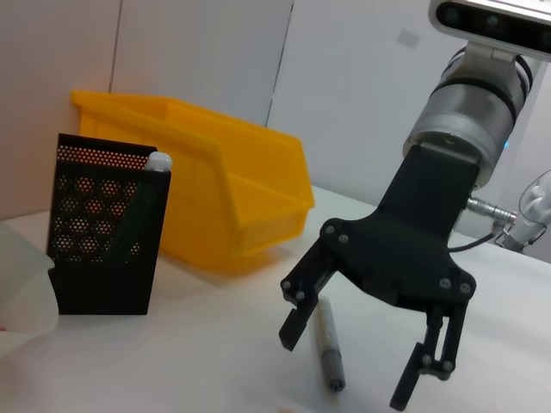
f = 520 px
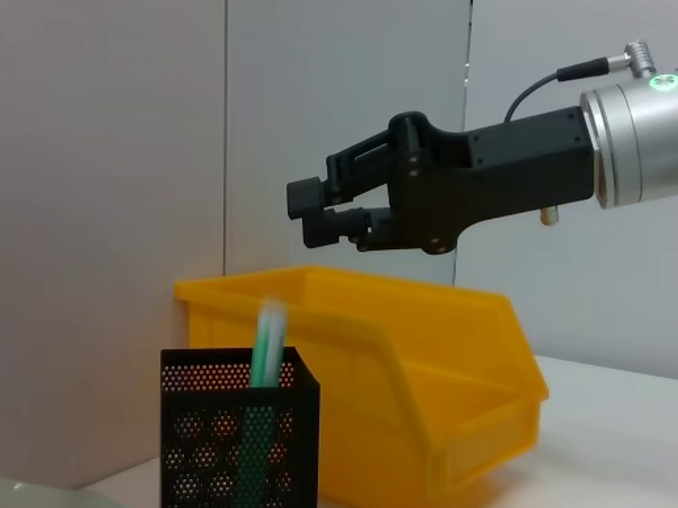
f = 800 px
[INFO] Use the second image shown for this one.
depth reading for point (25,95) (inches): 17.6
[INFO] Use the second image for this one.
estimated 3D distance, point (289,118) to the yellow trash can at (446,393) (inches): 9.9
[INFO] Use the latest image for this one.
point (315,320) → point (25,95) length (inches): 8.1
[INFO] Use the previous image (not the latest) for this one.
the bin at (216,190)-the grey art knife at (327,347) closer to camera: grey art knife
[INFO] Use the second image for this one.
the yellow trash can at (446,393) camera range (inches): 22.2
